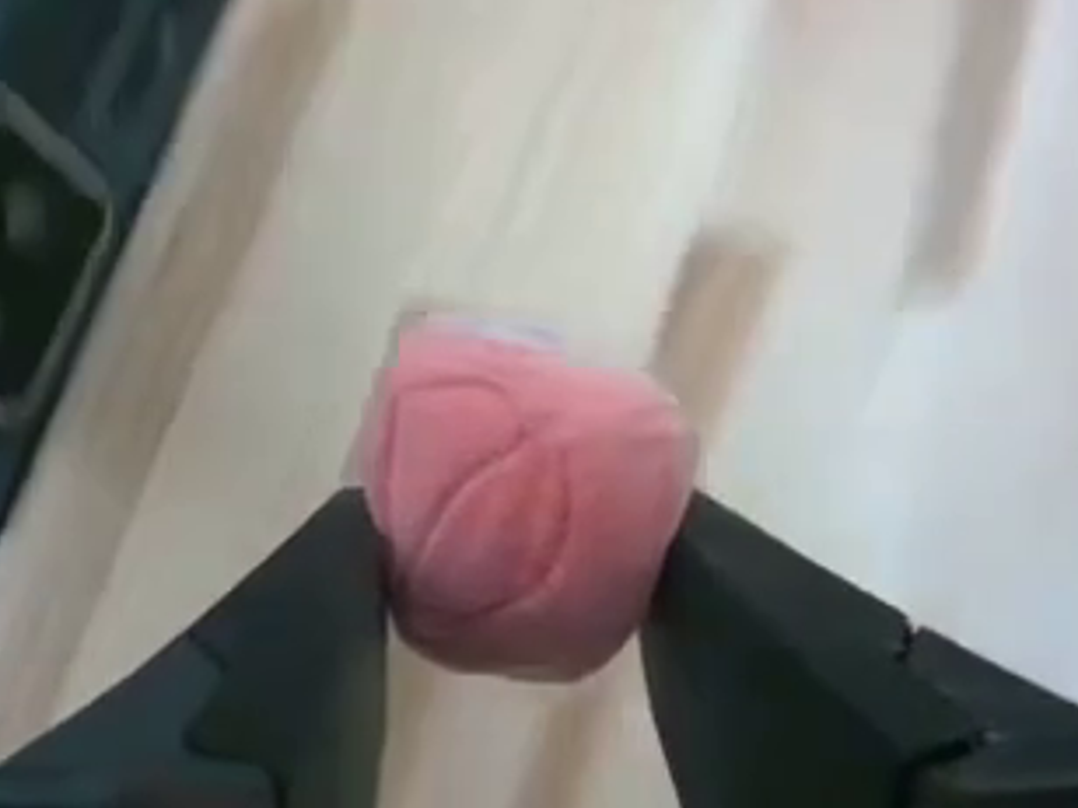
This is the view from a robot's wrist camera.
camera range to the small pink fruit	8.9 cm.
